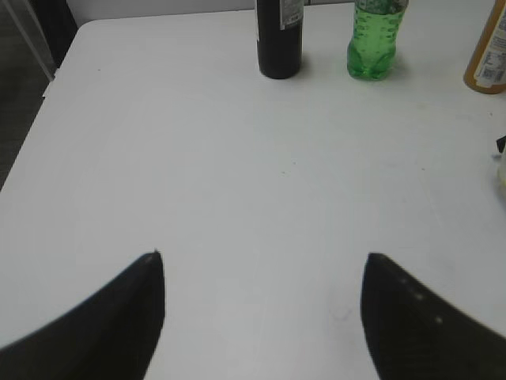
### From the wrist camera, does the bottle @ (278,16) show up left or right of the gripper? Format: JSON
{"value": "right"}

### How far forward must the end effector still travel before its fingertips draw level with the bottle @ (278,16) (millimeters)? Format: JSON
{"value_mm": 403}

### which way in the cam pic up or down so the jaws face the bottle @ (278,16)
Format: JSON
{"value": "up"}

